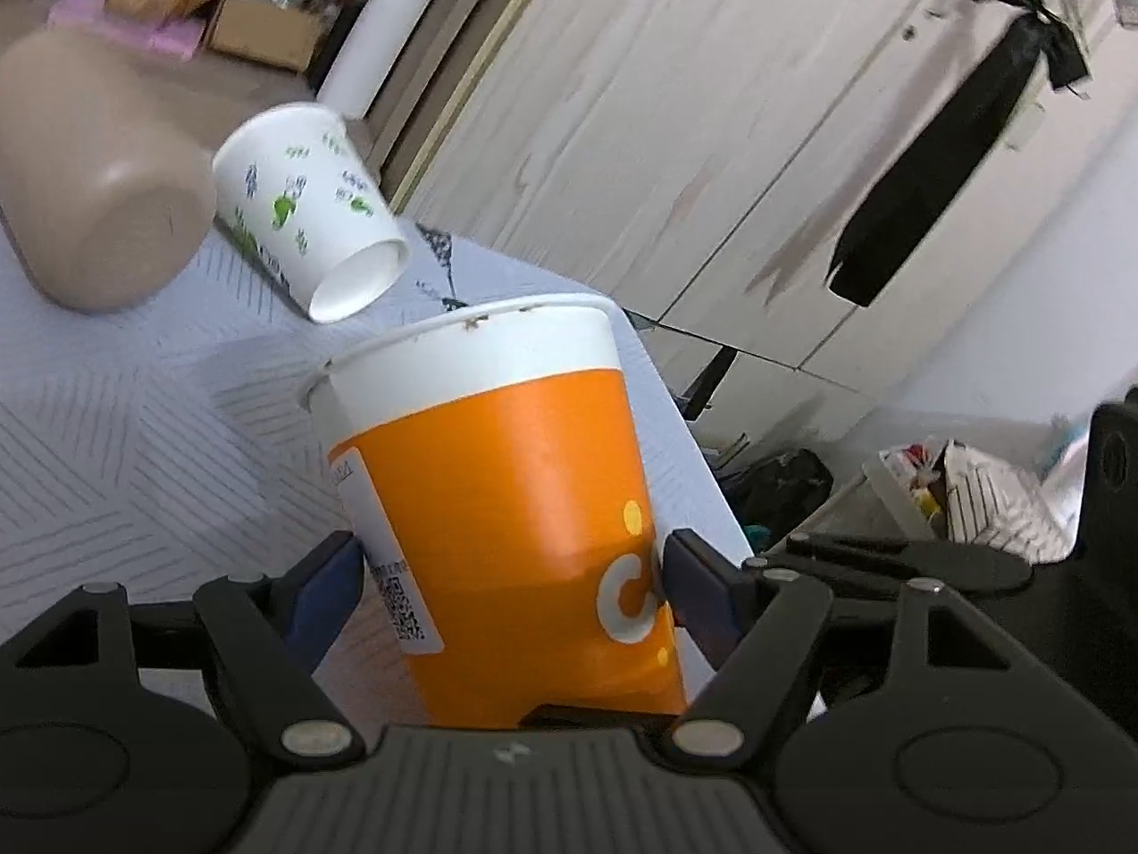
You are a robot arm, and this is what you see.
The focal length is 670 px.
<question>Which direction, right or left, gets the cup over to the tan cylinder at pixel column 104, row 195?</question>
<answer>left</answer>
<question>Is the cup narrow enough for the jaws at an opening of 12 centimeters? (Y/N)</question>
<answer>Y</answer>
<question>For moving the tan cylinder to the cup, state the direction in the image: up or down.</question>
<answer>down</answer>
